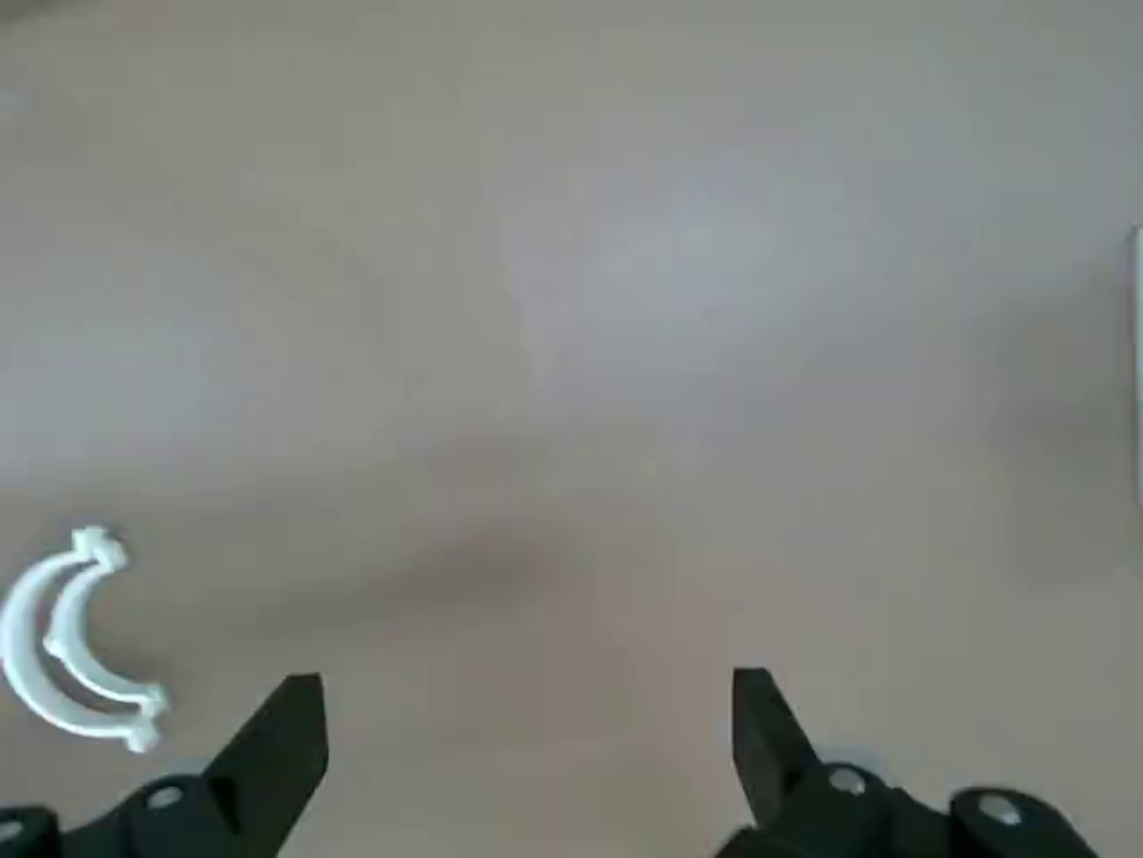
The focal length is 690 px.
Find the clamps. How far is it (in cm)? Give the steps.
Location: (63, 646)
Edge pixels: (49, 557), (98, 738)
Span in the image = sqrt((98 - 49)^2 + (738 - 557)^2) = 188 px
Actual span: about 16.3 cm
Depth = focal length * actual span / span in the image = 690 * 16.3 / 188 = 59.8 cm
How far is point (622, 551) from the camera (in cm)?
58.8
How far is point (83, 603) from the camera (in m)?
0.60
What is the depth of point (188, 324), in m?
0.57
